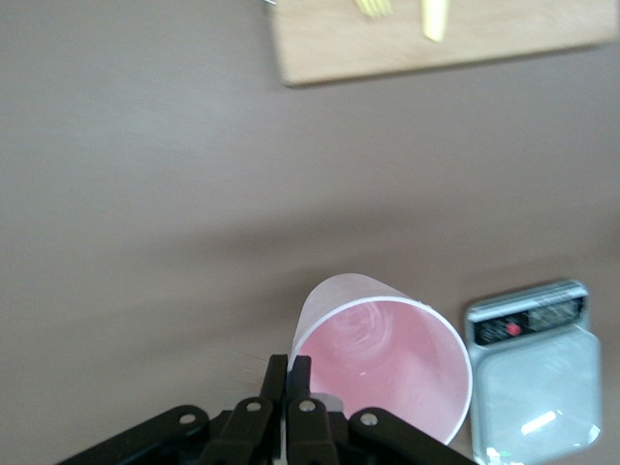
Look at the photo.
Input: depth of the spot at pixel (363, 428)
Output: 0.105 metres.
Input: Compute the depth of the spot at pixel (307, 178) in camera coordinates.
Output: 0.343 metres.
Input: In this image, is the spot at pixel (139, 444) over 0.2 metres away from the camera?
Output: Nope.
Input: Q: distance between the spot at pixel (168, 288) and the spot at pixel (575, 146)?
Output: 0.435 metres.
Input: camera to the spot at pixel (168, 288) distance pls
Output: 0.337 metres.
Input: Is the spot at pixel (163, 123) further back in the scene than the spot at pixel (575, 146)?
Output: Nope.
